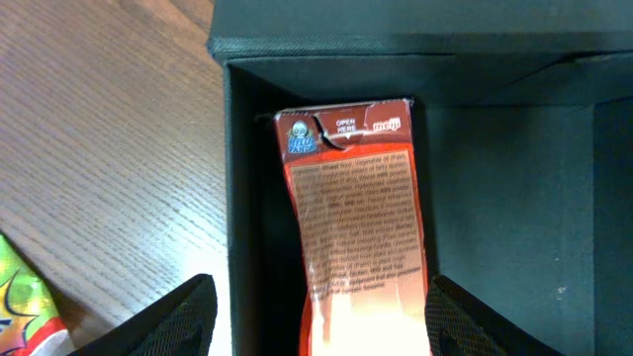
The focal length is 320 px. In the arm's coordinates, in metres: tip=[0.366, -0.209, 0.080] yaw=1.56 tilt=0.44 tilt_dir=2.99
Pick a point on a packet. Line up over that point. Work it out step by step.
Packet: pixel (346, 143)
Where the gripper would land: (310, 256)
Error right in the picture ≈ 0.015 m
Error up in the picture ≈ 0.048 m
Picture right, in the arm's axes = (cos(yaw), sin(yaw)) = (cos(1.56), sin(1.56)) = (0.011, 1.000)
Picture up, in the arm's axes = (-sin(yaw), cos(yaw)) = (-1.000, 0.011)
Move = error right × picture right + error up × picture up = 0.015 × (0.011, 1.000) + 0.048 × (-1.000, 0.011) = (-0.048, 0.016) m
Goal = tip + move = (0.366, -0.209) + (-0.048, 0.016) = (0.318, -0.193) m
Length of the move = √((-0.048)² + 0.016²) = 0.051 m
Lined up before the move (within 0.02 m)? 0.051 ≥ 0.02, so no
